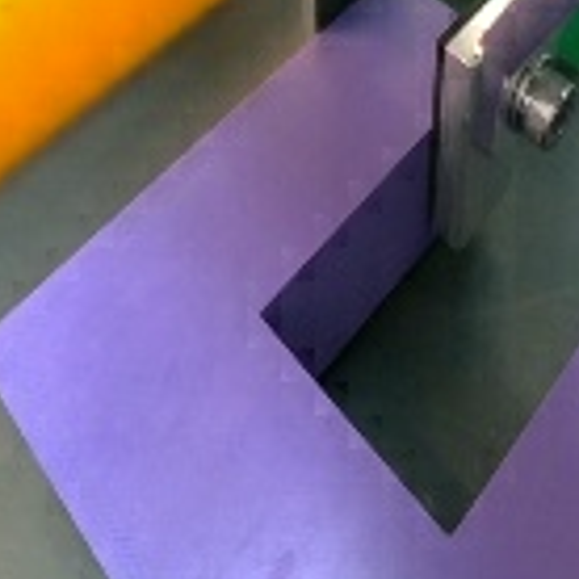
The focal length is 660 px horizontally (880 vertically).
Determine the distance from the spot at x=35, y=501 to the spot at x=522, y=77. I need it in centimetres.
about 11.4 centimetres
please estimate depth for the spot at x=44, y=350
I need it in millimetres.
about 118 millimetres
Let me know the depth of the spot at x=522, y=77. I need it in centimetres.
about 12.1 centimetres
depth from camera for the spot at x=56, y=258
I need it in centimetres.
about 16.1 centimetres
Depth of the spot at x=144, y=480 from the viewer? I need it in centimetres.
about 10.5 centimetres
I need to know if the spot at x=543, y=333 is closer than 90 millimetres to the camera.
no
